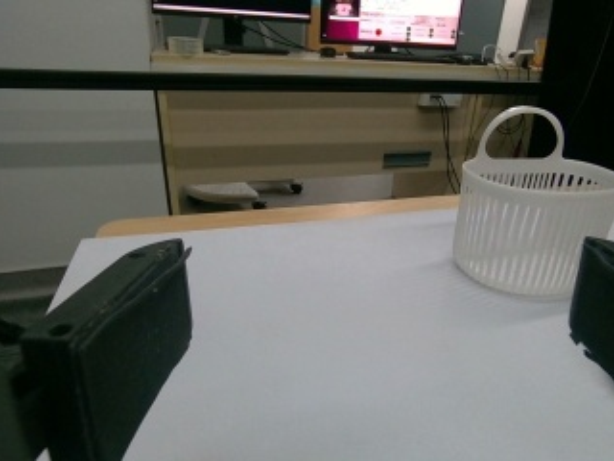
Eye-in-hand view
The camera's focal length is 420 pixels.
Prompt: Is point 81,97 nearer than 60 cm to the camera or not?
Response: no

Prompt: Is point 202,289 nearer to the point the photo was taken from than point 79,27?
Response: yes

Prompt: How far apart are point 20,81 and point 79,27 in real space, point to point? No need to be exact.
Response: roughly 39 cm

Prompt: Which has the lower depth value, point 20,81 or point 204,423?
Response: point 204,423

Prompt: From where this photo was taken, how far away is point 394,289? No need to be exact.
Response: roughly 34 cm

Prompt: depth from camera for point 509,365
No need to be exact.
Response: roughly 26 cm

